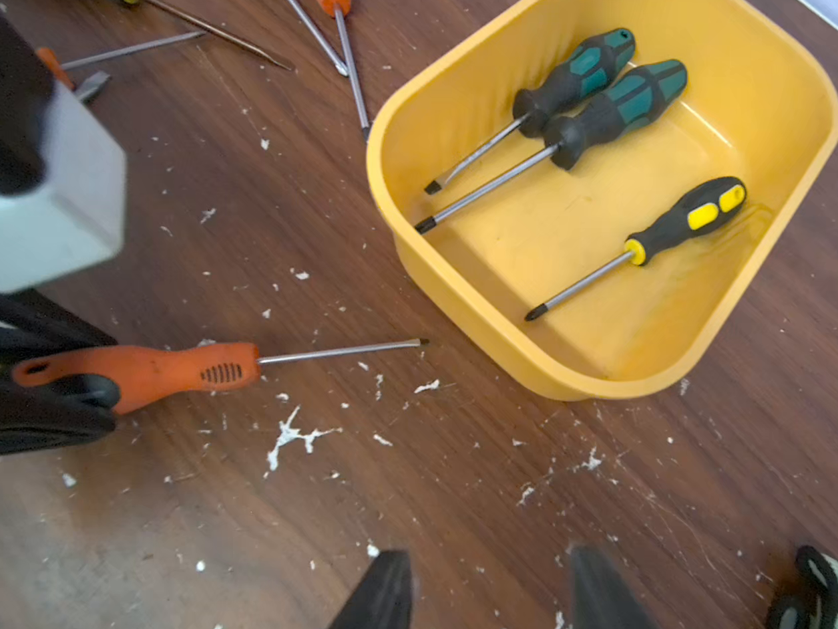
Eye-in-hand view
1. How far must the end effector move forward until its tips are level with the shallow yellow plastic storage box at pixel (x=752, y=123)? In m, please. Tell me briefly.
Around 0.246 metres to go.
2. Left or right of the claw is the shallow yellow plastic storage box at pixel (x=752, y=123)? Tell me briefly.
Hmm, right.
